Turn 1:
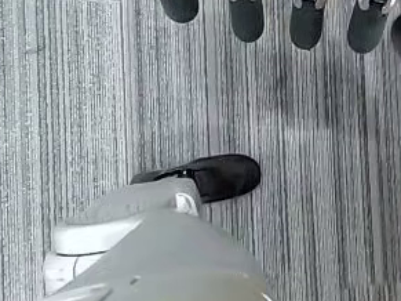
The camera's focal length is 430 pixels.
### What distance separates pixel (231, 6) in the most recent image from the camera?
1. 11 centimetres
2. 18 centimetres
2. 18 centimetres

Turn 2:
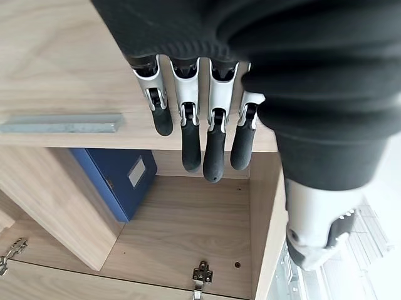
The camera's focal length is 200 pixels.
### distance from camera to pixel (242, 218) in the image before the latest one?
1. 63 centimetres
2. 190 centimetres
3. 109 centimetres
1. 63 centimetres

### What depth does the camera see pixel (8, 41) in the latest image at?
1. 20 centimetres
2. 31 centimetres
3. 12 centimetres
3. 12 centimetres

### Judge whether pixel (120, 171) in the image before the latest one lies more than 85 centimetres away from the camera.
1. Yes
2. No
2. No

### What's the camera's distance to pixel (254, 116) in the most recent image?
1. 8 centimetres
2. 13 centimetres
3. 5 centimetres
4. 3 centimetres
2. 13 centimetres

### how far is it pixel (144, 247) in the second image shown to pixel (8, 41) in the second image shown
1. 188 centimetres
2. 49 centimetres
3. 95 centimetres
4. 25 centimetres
2. 49 centimetres

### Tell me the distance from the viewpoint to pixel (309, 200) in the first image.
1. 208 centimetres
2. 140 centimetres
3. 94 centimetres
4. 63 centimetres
4. 63 centimetres

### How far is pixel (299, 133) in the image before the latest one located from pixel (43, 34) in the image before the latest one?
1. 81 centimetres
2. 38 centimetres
2. 38 centimetres

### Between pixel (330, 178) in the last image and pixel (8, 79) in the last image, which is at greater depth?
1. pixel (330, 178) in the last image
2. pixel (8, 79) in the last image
2. pixel (8, 79) in the last image

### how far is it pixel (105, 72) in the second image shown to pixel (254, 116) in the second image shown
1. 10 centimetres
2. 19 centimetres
1. 10 centimetres

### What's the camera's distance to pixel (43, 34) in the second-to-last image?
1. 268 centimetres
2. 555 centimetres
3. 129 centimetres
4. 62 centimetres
4. 62 centimetres

